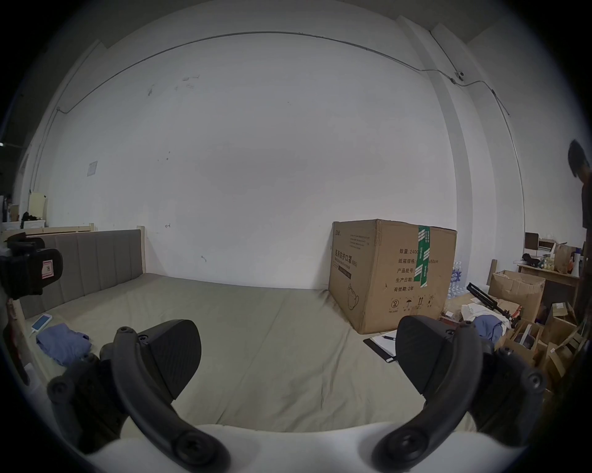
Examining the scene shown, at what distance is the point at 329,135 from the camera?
1.200 metres

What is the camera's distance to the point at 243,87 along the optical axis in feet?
3.641

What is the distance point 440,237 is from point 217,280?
141.7cm

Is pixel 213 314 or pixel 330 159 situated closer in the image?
pixel 213 314

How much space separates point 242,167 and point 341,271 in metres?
0.971

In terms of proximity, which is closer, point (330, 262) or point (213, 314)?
point (213, 314)

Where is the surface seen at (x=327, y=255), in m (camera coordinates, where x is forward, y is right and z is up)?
(1.253, 0.228, -0.132)

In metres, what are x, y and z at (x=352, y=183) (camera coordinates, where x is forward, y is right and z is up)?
(1.238, 0.425, 0.403)

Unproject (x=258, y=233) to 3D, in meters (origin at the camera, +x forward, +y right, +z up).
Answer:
(1.199, -0.256, 0.025)

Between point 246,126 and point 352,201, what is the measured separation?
99.3cm

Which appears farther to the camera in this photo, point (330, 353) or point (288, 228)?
point (288, 228)

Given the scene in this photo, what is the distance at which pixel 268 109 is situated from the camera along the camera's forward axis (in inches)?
45.13

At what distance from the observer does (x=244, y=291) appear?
1061 mm

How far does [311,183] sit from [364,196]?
1.392 ft

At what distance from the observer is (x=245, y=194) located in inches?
46.29

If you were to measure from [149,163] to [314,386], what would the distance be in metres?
1.810

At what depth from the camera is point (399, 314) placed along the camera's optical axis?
659mm

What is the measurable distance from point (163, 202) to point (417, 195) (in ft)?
7.031

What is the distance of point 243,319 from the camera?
0.721m

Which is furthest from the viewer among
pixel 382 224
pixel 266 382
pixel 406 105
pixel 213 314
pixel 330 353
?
pixel 406 105

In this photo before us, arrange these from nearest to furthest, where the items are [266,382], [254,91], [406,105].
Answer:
[266,382] → [254,91] → [406,105]

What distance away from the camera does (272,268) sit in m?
1.219

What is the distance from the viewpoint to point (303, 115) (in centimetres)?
117.2
